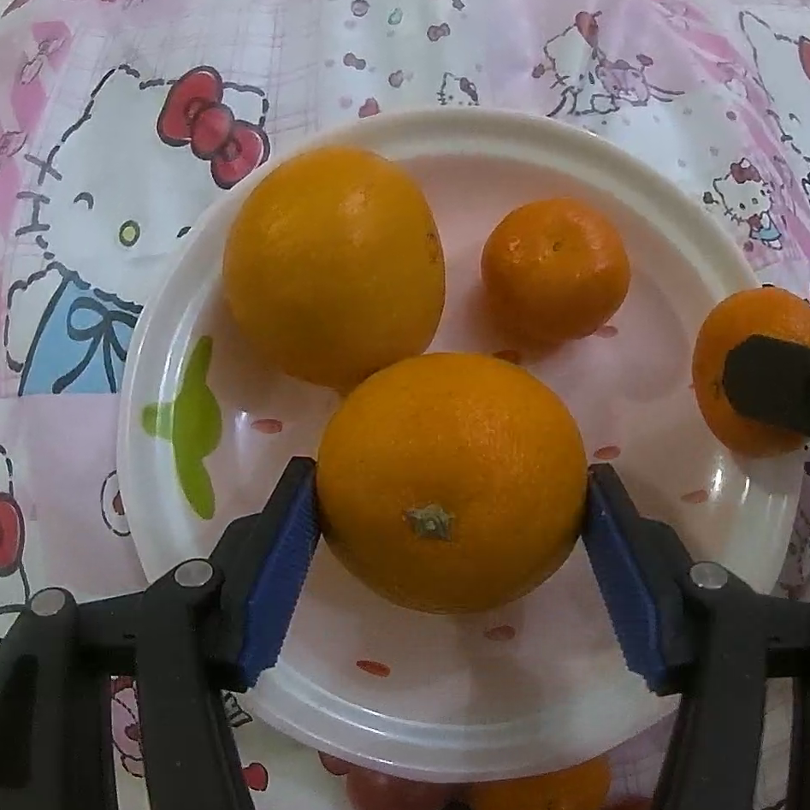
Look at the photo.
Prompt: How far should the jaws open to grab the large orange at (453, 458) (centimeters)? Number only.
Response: 5.6

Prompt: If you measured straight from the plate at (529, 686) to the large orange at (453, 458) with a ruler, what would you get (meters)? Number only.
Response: 0.082

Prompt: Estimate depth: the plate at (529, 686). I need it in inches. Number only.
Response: 4.8

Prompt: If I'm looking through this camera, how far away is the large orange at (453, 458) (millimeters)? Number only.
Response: 96

